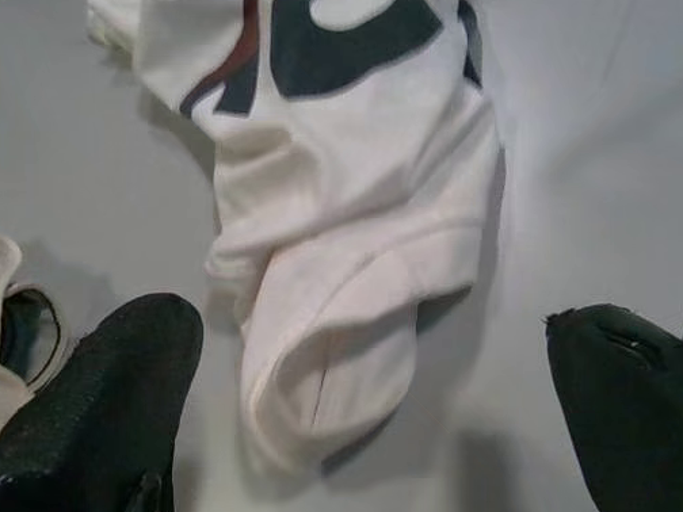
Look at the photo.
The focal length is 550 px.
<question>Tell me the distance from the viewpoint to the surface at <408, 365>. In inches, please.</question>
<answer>Along the camera's viewing axis, the surface at <408, 365> is 6.1 in out.</answer>
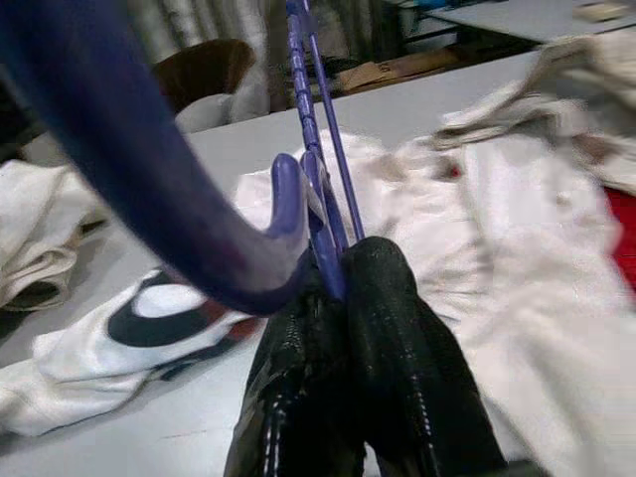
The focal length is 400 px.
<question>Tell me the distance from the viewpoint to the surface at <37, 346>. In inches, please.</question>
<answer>Along the camera's viewing axis, the surface at <37, 346> is 10.2 in out.</answer>
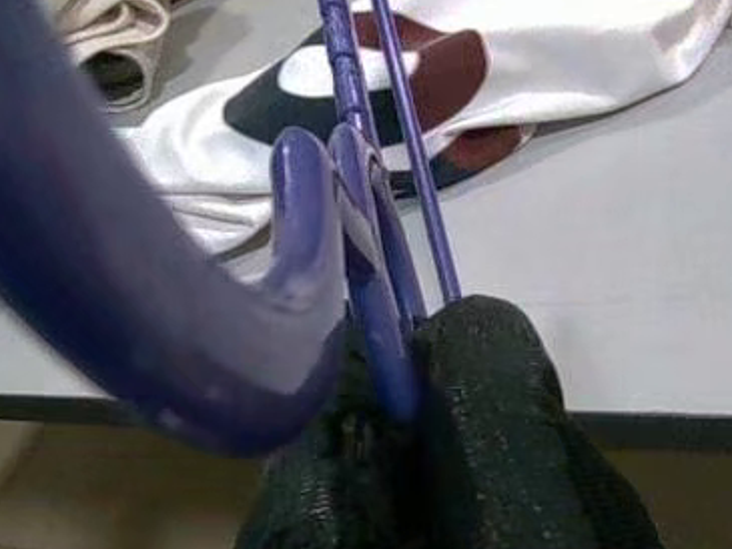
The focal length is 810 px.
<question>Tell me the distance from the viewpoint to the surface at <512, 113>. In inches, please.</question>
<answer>Along the camera's viewing axis, the surface at <512, 113> is 12.1 in out.</answer>
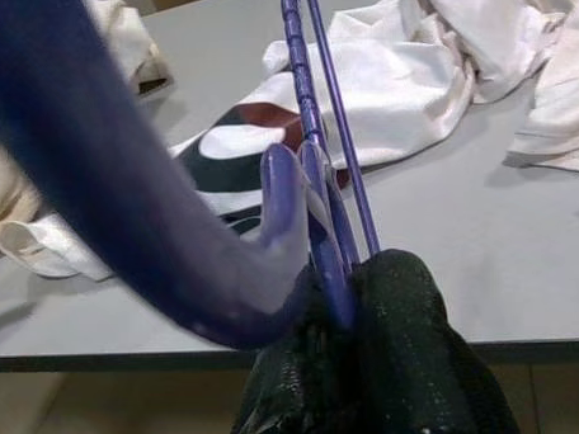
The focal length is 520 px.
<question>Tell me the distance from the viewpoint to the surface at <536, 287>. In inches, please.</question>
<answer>Along the camera's viewing axis, the surface at <536, 287> is 9.0 in out.</answer>
